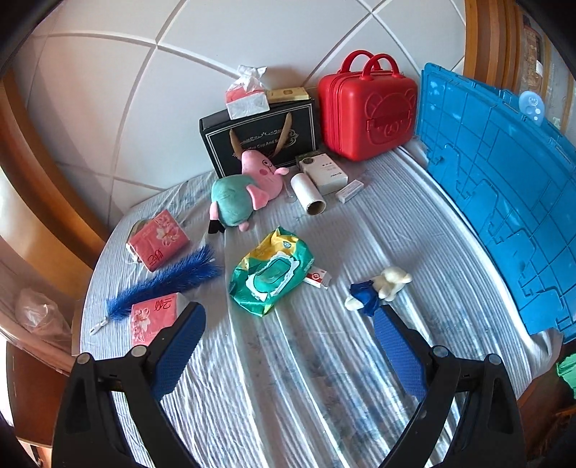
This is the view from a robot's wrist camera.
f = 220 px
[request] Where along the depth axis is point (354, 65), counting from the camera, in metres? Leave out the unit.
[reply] 0.444
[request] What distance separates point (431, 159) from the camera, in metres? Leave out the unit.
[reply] 0.413
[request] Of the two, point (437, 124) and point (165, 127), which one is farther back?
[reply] point (165, 127)
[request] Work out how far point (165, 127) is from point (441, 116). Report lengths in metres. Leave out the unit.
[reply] 0.653
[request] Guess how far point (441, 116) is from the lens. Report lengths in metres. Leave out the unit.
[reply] 0.317
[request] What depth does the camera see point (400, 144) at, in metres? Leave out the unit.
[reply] 0.541
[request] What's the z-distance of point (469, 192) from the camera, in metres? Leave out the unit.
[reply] 0.321
